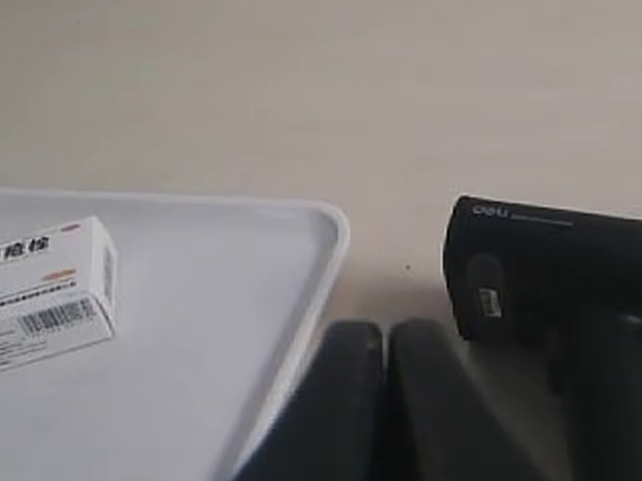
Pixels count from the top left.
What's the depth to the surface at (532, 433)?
Approximately 381 millimeters.
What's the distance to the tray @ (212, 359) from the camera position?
Approximately 446 millimeters.
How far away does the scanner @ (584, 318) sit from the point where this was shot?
Approximately 363 millimeters.
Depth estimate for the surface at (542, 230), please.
Approximately 368 millimeters.
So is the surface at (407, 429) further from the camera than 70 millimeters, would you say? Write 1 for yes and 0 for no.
1
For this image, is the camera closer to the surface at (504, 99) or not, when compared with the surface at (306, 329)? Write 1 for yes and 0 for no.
0
